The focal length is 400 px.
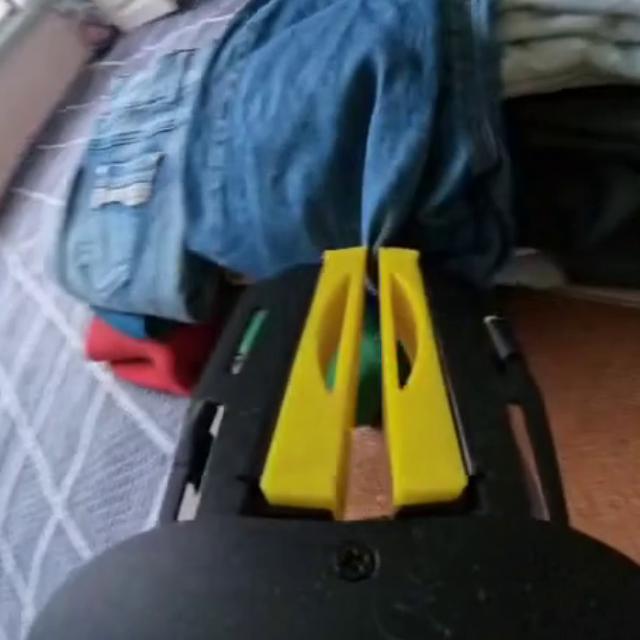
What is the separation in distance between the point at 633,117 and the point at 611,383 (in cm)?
20.2

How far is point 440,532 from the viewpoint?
0.052 meters

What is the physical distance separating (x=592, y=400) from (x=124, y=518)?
599mm

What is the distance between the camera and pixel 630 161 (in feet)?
0.660

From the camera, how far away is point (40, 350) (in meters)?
0.817

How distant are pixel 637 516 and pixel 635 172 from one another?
257 mm

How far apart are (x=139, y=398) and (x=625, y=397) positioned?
592 mm

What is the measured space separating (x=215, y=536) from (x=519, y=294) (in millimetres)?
322

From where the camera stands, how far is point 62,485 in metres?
0.621

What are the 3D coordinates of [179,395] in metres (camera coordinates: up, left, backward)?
(-0.101, 0.186, -0.510)

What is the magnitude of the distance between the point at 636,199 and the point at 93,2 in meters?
1.855

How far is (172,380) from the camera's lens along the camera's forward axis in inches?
18.53

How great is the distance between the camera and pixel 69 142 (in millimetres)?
1201

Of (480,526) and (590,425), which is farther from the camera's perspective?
(590,425)

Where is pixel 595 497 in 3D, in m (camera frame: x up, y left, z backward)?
(-0.143, -0.200, -0.238)

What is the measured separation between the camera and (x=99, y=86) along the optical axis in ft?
4.057

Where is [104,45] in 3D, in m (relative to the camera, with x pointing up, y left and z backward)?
(1.136, 1.004, -1.355)

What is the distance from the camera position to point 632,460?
0.753 ft

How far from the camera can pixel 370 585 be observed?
0.155ft
